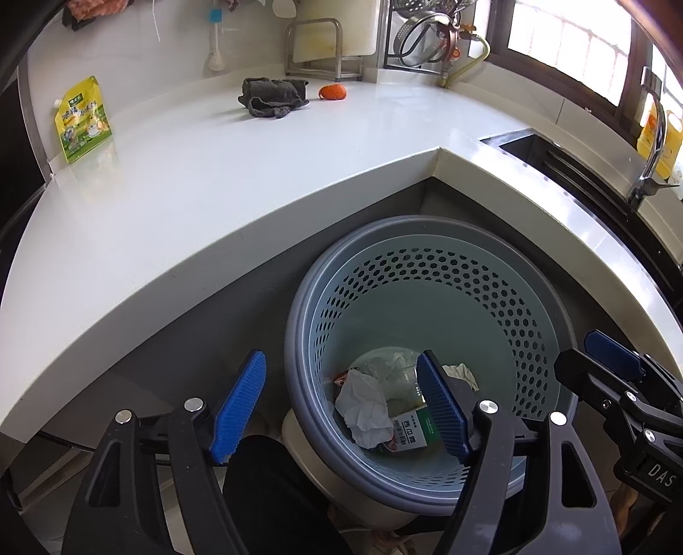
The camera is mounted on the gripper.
Input: Distance of the tabletop at <171, 192> from the lens (m)? Number only.
Output: 0.159
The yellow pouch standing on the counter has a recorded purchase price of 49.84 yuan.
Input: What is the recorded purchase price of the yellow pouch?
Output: 49.84 yuan
Input: Checking: how far is the spot at <266, 207> from my camera right now (m)? Number only.
Output: 0.147
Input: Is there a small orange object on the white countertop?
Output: Yes, there is.
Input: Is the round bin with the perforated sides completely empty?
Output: No, it has trash in it.
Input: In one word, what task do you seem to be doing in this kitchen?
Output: Cleaning
